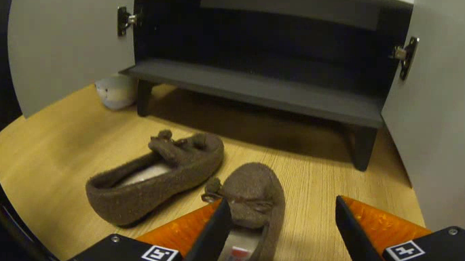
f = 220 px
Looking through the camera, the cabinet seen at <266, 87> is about 338 millimetres away.
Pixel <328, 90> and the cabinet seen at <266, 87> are 114 millimetres apart.
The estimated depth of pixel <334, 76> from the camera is 410 millimetres.
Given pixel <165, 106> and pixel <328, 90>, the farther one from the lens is pixel <165, 106>.
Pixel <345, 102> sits 301 millimetres from the camera.
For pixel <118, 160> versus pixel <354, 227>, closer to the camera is pixel <354, 227>.
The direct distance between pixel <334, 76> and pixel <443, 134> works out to 334 millimetres.
